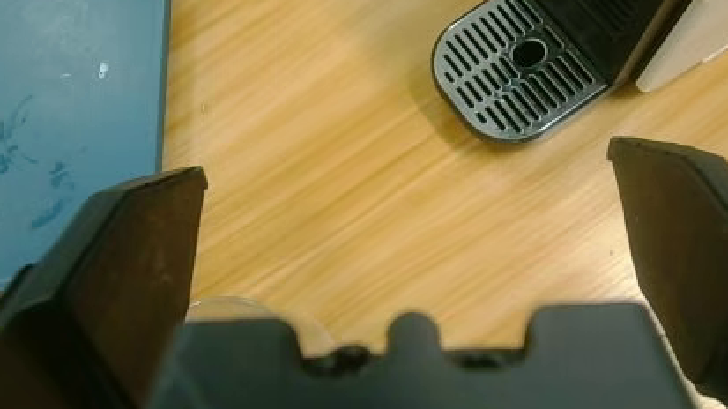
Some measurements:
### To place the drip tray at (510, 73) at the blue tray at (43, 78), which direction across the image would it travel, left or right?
left

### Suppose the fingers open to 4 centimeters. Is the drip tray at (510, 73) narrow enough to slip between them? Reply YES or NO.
NO

